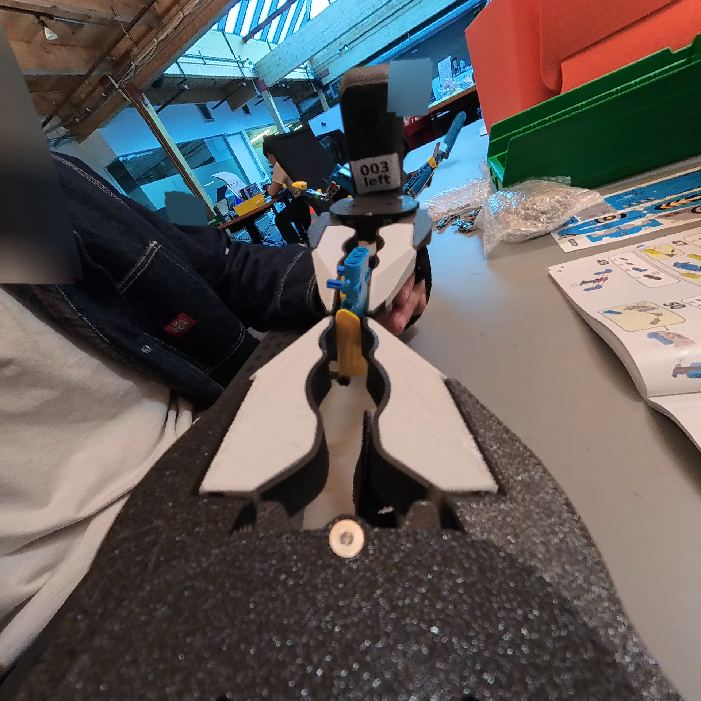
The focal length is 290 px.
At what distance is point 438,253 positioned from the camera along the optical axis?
46.0 centimetres

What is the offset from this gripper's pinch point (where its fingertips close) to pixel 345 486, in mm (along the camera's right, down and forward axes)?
(-3, 113, 60)

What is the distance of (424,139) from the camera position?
2.726 metres

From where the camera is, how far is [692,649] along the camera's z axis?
106 millimetres

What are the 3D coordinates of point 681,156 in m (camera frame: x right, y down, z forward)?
(0.421, -0.246, 0.374)

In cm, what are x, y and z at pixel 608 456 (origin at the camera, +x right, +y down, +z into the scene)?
(14.3, 5.9, 16.3)

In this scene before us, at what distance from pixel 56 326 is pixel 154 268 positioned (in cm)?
11.7

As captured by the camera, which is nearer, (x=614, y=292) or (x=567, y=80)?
(x=614, y=292)

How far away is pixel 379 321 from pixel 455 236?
1.149 feet

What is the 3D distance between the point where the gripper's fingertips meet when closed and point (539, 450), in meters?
0.141

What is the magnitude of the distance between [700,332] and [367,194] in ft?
0.814

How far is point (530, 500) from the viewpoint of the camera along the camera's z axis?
0.061m

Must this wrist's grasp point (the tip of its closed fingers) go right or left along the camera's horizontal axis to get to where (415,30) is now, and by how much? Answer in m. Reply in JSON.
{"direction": "right", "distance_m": 1.075}

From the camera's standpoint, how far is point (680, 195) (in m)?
0.322

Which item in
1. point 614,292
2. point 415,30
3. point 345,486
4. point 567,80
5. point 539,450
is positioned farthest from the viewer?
point 415,30

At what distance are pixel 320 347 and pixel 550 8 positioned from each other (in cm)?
69.0

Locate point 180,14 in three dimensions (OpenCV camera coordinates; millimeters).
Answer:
(-2257, -4459, 3906)

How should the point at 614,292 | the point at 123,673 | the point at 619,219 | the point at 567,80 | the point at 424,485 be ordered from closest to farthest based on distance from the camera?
the point at 123,673 → the point at 424,485 → the point at 614,292 → the point at 619,219 → the point at 567,80

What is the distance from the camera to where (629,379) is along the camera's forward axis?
0.191 metres

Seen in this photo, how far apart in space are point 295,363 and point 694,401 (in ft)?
0.700

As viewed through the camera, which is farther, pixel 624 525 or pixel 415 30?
pixel 415 30

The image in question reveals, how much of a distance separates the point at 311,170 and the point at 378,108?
117.6 cm

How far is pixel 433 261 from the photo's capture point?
17.59 inches

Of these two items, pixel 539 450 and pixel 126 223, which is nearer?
pixel 539 450

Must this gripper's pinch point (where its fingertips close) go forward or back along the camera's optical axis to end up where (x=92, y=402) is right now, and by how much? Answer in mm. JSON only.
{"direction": "forward", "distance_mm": 182}

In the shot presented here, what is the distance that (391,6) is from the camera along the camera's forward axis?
4.800 meters

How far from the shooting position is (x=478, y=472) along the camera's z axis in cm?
6.7
